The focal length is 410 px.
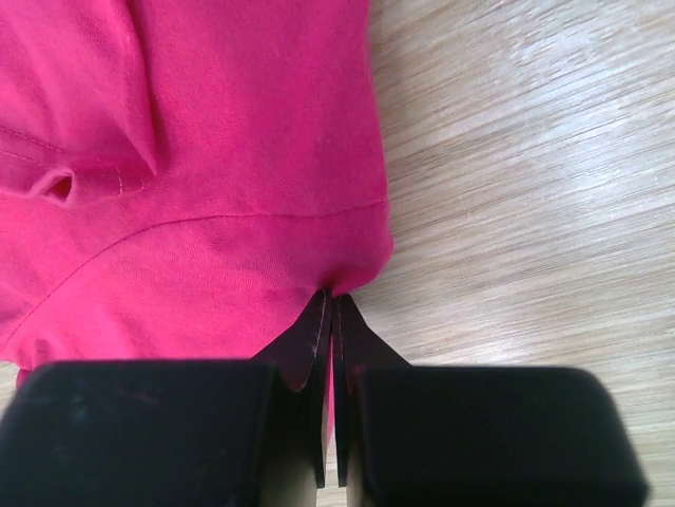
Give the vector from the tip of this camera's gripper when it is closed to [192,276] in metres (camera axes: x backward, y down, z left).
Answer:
(-0.005, -0.009, 0.052)

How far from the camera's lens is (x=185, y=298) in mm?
163

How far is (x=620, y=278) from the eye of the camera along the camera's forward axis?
127mm

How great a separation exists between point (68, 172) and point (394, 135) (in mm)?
91

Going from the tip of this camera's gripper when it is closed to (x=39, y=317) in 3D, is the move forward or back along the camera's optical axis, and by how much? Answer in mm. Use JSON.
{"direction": "forward", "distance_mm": 30}

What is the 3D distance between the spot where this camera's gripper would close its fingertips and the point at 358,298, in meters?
0.010

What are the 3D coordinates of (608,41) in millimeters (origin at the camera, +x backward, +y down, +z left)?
(-99, -51, -65)

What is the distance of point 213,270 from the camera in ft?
0.490

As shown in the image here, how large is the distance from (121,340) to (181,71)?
0.120 metres

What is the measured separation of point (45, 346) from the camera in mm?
188

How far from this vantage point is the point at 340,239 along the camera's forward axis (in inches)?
5.30

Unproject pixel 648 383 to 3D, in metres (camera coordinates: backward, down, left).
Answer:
(-0.143, 0.046, -0.108)

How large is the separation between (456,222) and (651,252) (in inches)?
2.27

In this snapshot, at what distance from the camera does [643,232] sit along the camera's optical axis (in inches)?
4.70

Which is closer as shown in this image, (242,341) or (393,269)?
(393,269)

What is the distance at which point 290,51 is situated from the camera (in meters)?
0.110

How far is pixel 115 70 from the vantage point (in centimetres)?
11.6

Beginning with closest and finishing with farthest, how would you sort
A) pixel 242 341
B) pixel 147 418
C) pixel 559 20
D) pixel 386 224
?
pixel 147 418
pixel 559 20
pixel 386 224
pixel 242 341

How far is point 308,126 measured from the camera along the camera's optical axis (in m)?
0.119

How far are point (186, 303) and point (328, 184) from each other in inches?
3.15

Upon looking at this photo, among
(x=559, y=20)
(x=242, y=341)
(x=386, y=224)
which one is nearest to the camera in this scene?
(x=559, y=20)

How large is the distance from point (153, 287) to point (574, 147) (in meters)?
0.152

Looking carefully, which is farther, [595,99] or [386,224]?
[386,224]

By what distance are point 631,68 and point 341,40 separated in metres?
0.073

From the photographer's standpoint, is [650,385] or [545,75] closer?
[545,75]

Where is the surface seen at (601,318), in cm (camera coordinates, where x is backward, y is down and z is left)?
(-13.5, 2.2, -8.7)

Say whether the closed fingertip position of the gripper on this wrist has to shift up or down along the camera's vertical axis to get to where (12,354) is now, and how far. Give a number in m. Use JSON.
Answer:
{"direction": "down", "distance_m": 0.029}
